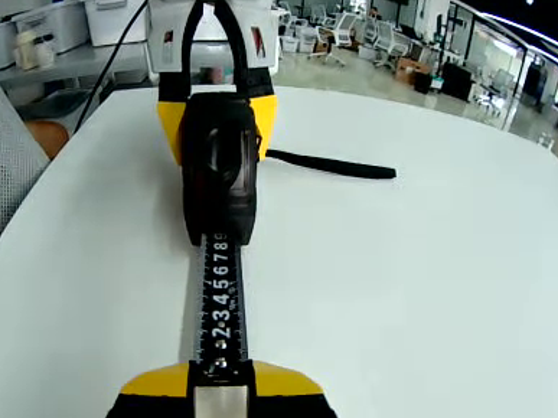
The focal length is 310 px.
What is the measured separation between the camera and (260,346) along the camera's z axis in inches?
6.61

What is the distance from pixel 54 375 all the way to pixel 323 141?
36.8 cm

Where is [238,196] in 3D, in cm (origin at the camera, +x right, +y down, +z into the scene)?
(-2.4, -0.7, 17.8)

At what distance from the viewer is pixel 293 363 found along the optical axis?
163 millimetres

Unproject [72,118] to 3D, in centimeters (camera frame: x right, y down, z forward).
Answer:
(-85.5, -39.9, 104.3)

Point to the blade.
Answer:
[219, 299]

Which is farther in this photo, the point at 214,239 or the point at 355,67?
the point at 355,67

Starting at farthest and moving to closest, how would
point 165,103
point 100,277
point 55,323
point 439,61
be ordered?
point 439,61
point 165,103
point 100,277
point 55,323

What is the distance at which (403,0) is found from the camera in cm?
448.3

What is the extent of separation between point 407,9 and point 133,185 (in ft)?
20.798

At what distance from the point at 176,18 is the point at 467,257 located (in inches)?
12.68

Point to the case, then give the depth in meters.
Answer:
(222, 165), 0.174 meters

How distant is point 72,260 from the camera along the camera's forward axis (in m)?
0.188

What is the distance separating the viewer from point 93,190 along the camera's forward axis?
251 millimetres

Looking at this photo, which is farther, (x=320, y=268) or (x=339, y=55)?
(x=339, y=55)

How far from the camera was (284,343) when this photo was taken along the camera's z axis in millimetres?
172

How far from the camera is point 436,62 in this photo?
154.33 inches

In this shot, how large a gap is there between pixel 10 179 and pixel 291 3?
5661 mm

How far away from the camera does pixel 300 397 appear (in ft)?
0.261
